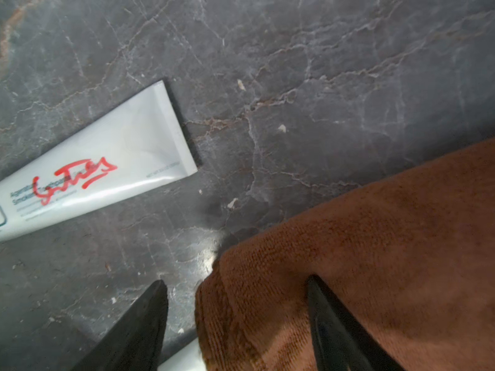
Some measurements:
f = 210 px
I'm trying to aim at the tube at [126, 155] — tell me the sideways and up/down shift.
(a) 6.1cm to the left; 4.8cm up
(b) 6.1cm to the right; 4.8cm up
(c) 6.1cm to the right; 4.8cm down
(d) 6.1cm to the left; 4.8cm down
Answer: (a)
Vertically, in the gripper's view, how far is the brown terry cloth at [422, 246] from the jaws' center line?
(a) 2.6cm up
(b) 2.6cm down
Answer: (a)
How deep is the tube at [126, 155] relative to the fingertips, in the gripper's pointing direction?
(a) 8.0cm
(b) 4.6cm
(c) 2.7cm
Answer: (b)
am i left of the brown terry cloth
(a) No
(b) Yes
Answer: (b)
